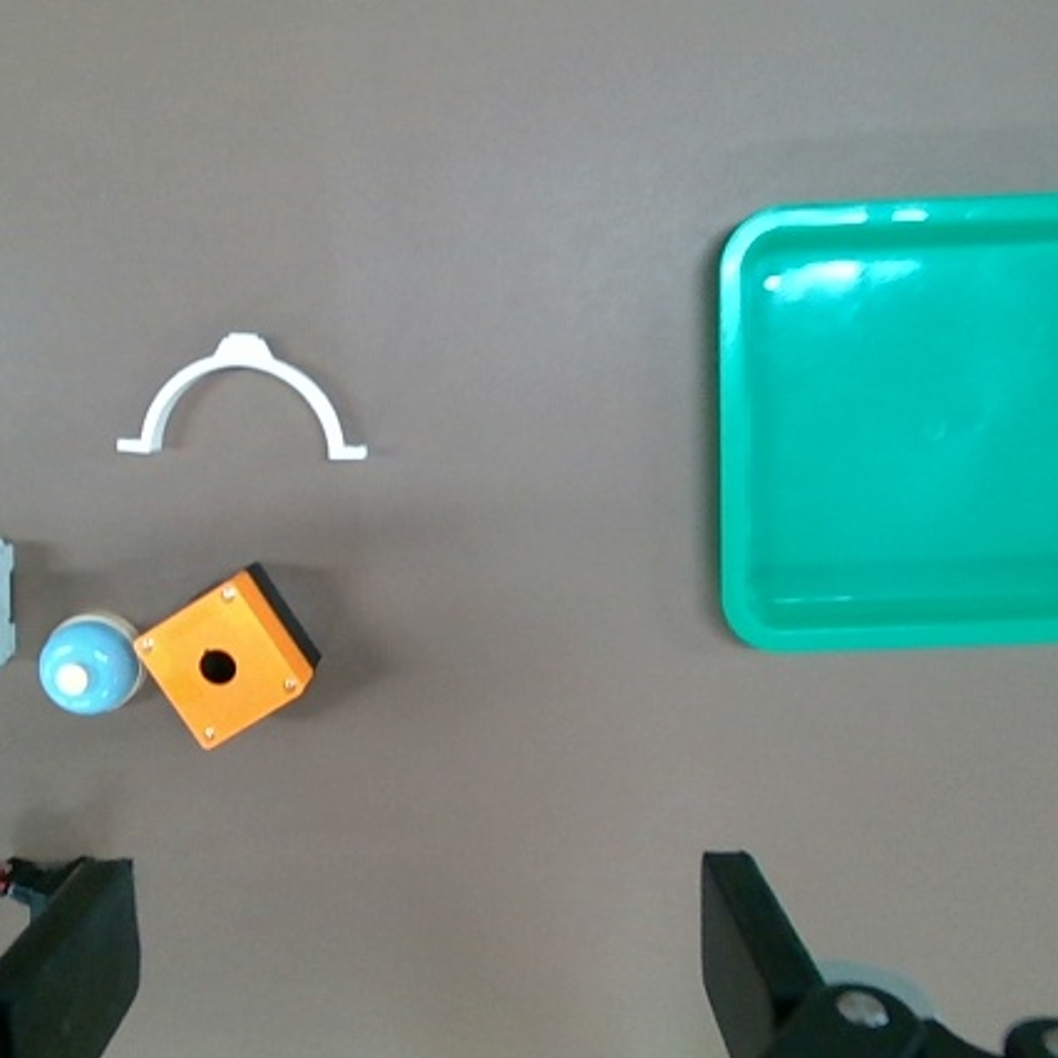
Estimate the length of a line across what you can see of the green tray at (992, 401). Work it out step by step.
Real size ≈ 26.0 cm
Edges: (991, 199), (1002, 641)
Size in the image = √((1002 - 991)² + (641 - 199)²) = 442 px
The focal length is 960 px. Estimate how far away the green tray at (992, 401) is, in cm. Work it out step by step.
Distance from the camera = focal length · real size / size in the image = 960 · 26.0 / 442 = 56.5 cm
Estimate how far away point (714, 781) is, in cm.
62.8
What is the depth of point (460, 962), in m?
0.654
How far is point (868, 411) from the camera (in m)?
0.587
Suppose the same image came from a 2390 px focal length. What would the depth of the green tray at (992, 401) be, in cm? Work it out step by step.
Distance from the camera = focal length · real size / size in the image = 2390 · 26.0 / 442 = 140.6 cm
